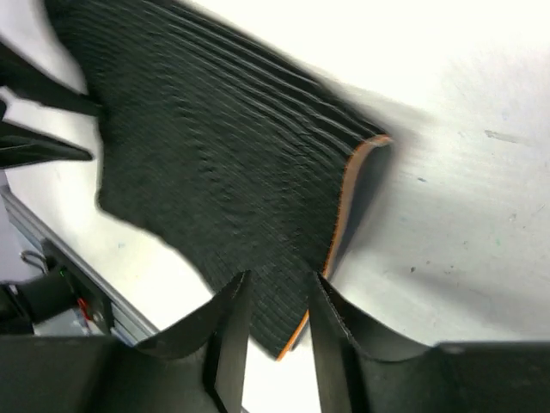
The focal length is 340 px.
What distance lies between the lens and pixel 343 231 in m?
0.16

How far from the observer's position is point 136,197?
0.28 metres

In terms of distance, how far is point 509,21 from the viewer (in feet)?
0.32

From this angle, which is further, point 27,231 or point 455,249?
point 27,231

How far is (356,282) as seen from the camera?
170 mm

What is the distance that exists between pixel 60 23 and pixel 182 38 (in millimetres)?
156

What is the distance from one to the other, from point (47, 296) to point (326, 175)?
456mm

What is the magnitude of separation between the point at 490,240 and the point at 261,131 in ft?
0.37

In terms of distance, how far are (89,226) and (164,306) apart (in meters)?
0.15

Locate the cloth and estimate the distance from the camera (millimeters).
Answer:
[215, 155], 202 millimeters

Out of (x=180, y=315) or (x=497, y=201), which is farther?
(x=180, y=315)

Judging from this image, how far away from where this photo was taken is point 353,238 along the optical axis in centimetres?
16.2

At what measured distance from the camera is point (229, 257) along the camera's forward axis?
0.742ft

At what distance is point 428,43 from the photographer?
0.371ft

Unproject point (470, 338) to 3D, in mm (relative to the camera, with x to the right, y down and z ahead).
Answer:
(79, 53, 140)

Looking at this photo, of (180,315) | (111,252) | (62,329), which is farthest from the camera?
(62,329)

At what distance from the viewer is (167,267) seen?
310 millimetres

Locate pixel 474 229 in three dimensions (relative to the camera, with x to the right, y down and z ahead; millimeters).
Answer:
(71, 6, 124)
